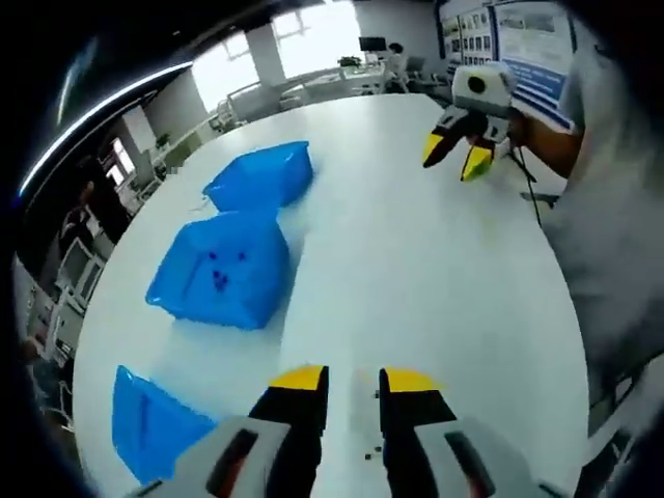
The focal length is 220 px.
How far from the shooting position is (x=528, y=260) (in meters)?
0.18

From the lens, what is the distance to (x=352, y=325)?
0.595ft

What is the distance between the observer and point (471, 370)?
138 mm

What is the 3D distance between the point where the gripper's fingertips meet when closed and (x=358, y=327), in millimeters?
56

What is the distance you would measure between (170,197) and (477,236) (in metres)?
0.78

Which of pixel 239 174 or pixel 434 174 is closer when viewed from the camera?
pixel 434 174

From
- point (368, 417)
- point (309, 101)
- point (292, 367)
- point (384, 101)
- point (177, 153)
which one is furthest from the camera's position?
point (177, 153)

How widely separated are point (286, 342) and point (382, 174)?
262 mm

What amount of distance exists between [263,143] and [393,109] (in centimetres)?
40.5

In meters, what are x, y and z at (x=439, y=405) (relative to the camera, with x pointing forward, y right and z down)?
(0.070, 0.037, 0.055)

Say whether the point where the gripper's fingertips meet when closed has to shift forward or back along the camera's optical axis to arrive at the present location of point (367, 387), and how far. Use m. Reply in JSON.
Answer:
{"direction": "forward", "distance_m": 0.025}

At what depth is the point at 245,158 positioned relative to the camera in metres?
0.35

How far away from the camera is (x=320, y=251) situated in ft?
0.77

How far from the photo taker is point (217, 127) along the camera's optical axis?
294.9cm

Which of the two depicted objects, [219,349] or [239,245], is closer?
[219,349]

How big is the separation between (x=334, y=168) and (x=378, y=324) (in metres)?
0.27

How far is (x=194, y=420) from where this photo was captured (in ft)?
0.40

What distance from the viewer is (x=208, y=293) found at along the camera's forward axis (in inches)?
8.99

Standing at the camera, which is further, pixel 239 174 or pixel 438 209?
pixel 239 174

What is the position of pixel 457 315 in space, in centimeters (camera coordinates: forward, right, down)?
(16.7, 9.3, 4.0)

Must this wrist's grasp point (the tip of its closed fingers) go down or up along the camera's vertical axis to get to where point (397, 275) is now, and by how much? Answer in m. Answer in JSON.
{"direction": "up", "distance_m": 0.044}

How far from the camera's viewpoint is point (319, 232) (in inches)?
9.95

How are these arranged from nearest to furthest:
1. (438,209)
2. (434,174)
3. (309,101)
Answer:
(438,209) < (434,174) < (309,101)

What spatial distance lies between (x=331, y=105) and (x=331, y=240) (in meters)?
0.76

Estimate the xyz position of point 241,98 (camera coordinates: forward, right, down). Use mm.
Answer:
(1390, -999, -1603)

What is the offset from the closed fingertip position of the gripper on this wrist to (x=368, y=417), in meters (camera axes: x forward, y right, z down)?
(0.011, 0.018, 0.060)

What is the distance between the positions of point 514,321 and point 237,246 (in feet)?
1.04
